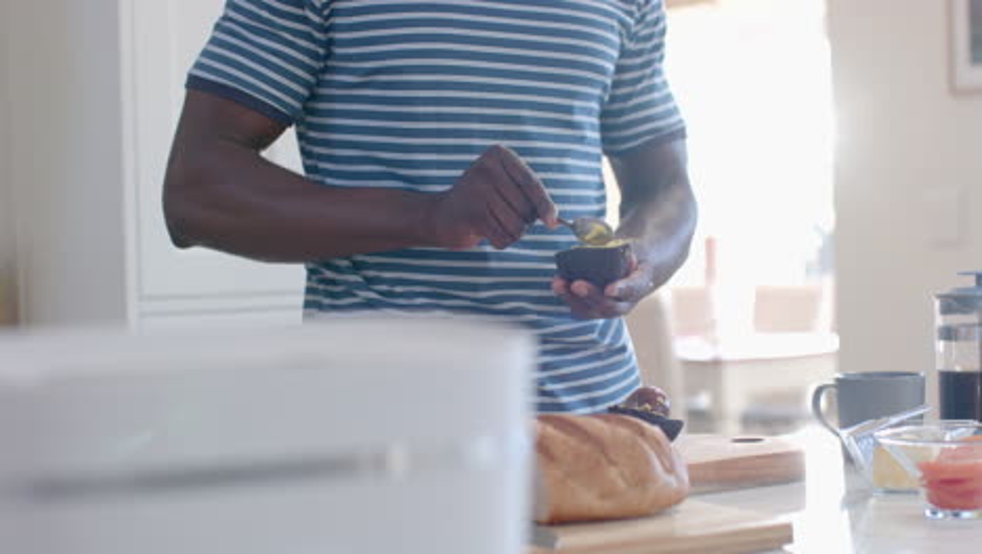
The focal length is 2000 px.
[INFO] measured depth of the wooden cutting board at x=739, y=462: 7.1 ft
[INFO] the crusty baguette at x=605, y=469 depth estimate: 6.0 ft
[INFO] pixel x=343, y=53 depth: 7.7 ft
[INFO] range the avocado half at x=594, y=263 to the crusty baguette at x=605, y=469: 1.6 ft
[INFO] line length the wooden cutting board at x=739, y=462 to pixel x=452, y=28: 2.0 ft
